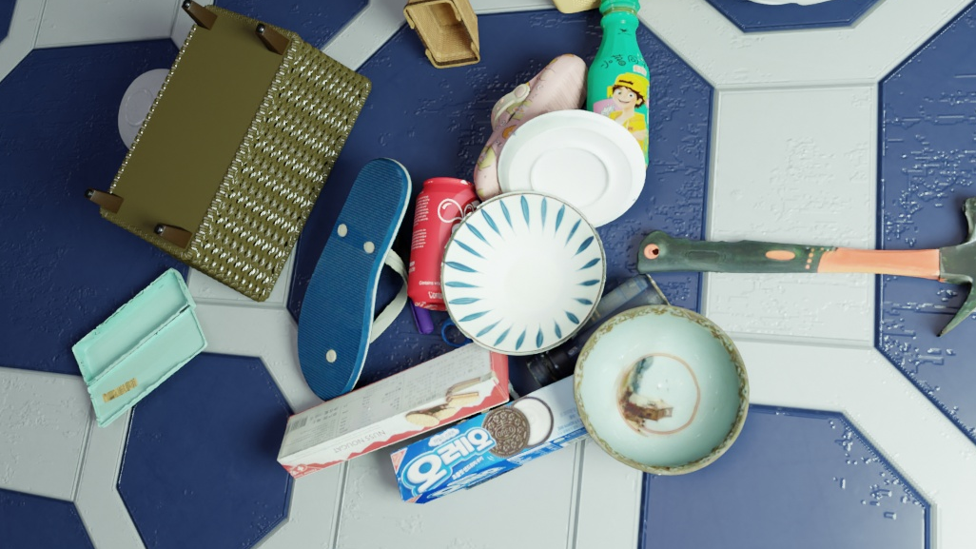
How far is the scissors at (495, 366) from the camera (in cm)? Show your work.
Edges: (443, 320), (491, 404)
Actual size across the view ≈ 10.9 cm
Apparent size = sqrt((491 - 443)^2 + (404 - 320)^2) = 97 px
Focal length ≈ 870 px
Depth = focal length * actual size / apparent size = 870 * 10.9 / 97 = 97.8 cm
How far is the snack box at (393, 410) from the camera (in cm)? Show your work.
Edges: (279, 451), (508, 364)
Actual size across the view ≈ 26.9 cm
Apparent size = sqrt((508 - 279)^2 + (451 - 364)^2) = 245 px
Depth = focal length * actual size / apparent size = 870 * 26.9 / 245 = 95.5 cm
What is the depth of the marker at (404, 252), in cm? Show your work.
Edges: (398, 238), (428, 335)
Actual size across the view ≈ 12.0 cm
Apparent size = sqrt((428 - 398)^2 + (335 - 238)^2) = 102 px
Depth = focal length * actual size / apparent size = 870 * 12.0 / 102 = 102.4 cm
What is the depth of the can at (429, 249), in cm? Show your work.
Edges: (453, 177), (415, 305)
Actual size across the view ≈ 15.3 cm
Apparent size = sqrt((453 - 415)^2 + (305 - 177)^2) = 134 px
Depth = focal length * actual size / apparent size = 870 * 15.3 / 134 = 99.3 cm
